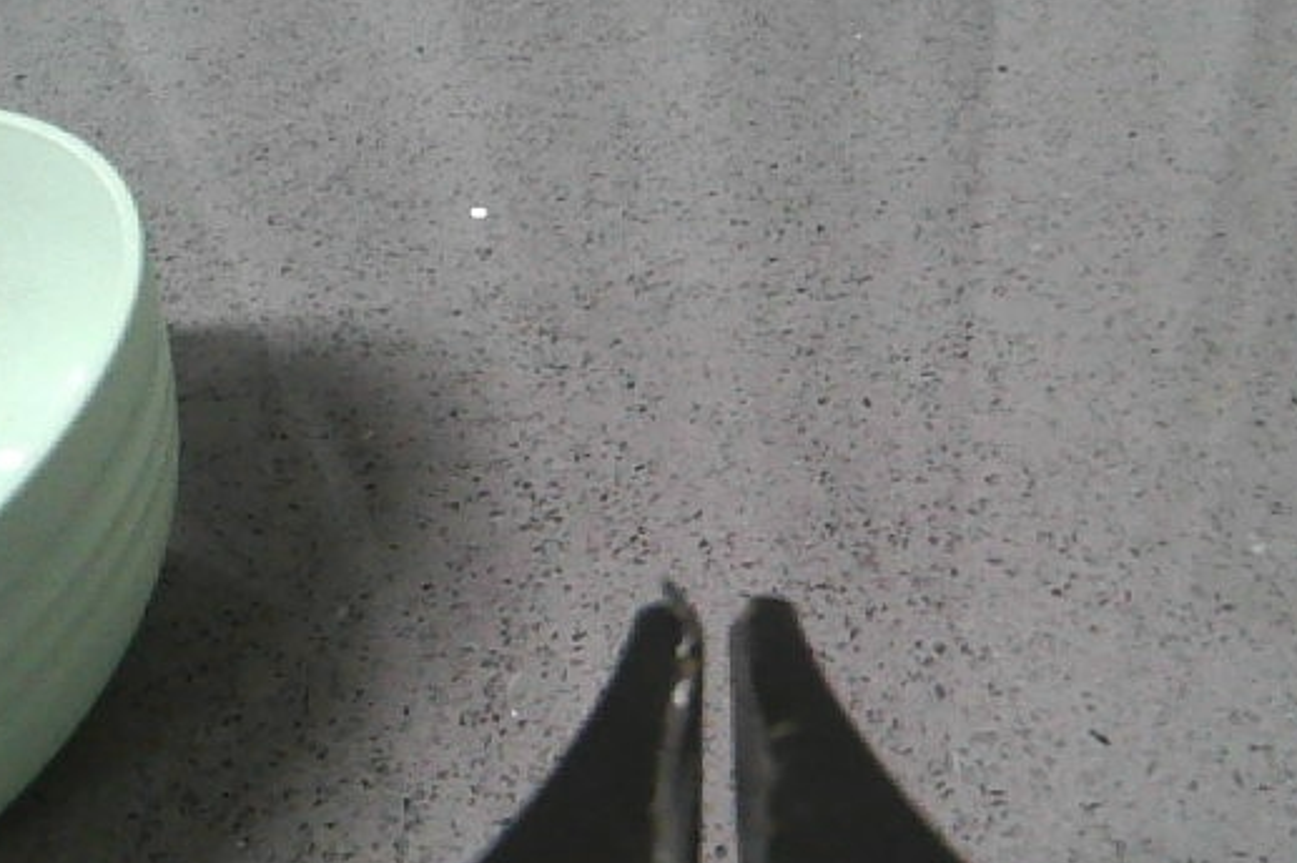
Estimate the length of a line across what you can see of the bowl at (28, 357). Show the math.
True size: about 13.3 cm
Opposite edges: (32, 121), (32, 776)
Size in the image = 776 - 121 = 655 px
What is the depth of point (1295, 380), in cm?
30.5
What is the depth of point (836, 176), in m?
0.39
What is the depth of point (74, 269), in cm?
27.5
